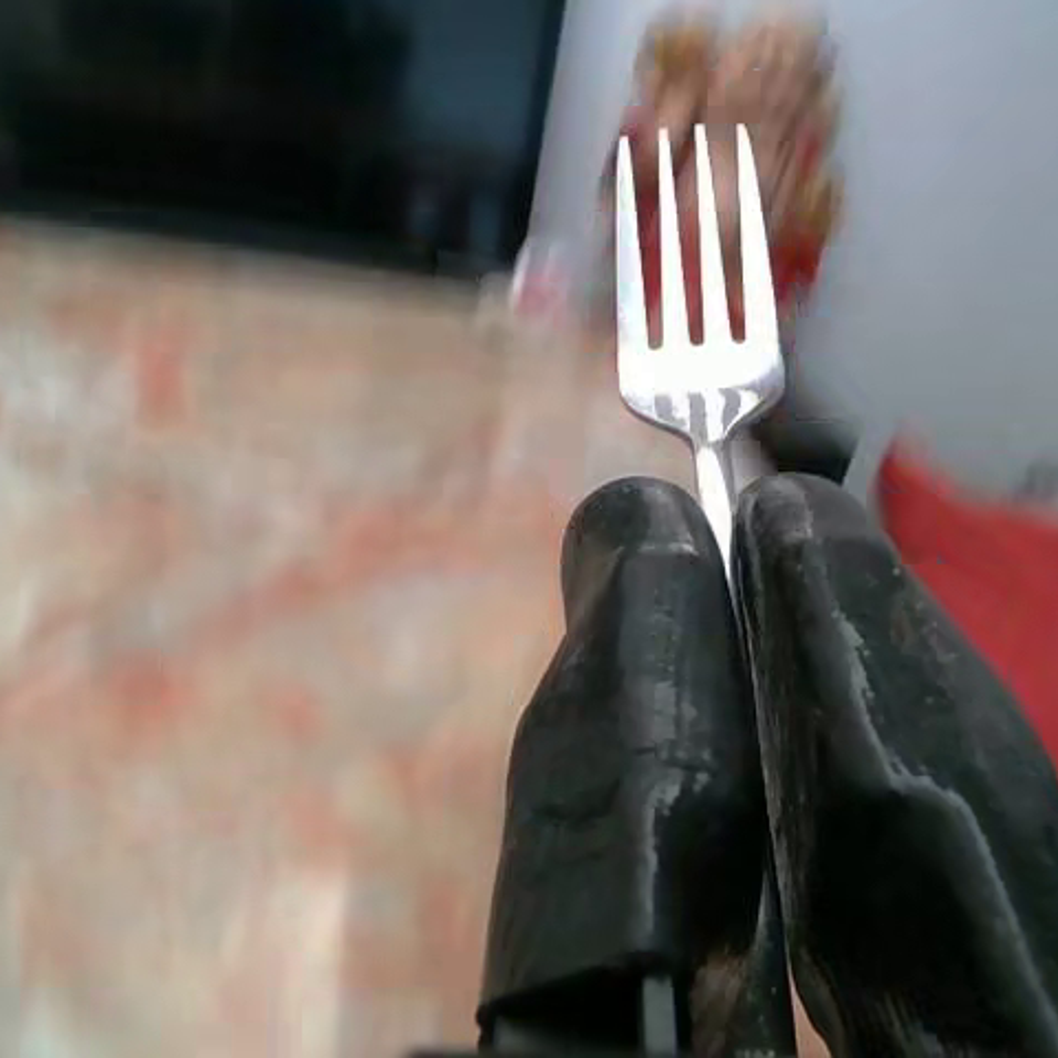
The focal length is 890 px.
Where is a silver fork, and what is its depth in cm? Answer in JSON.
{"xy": [699, 391], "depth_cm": 11.9}
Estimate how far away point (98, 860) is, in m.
0.252
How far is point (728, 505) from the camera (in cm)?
10.5
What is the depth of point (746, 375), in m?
0.120
